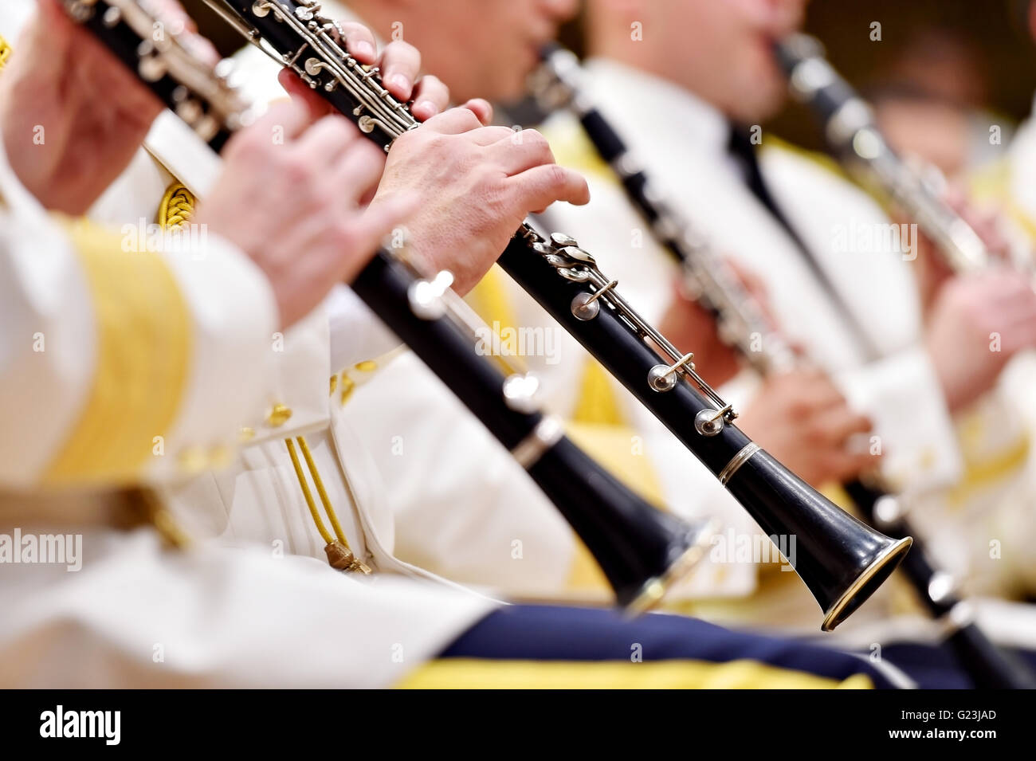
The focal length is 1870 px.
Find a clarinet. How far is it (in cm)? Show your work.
Location: (876, 152)
Edge pixels: (780, 41), (979, 270)
Apparent span = sqrt((979 - 780)^2 + (270 - 41)^2) = 303 px
Real span ≈ 28.3 cm
Distance from the camera = focal length * real span / apparent span = 1870 * 28.3 / 303 = 174.7 cm
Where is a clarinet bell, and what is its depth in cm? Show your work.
Location: (818, 537)
Edge pixels: (744, 465), (874, 589)
Apparent span = sqrt((874 - 744)^2 + (589 - 465)^2) = 180 px
Real span ≈ 9.9 cm
Distance from the camera = focal length * real span / apparent span = 1870 * 9.9 / 180 = 102.8 cm
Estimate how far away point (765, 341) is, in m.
1.477
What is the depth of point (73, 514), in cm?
85.4
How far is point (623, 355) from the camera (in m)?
1.055
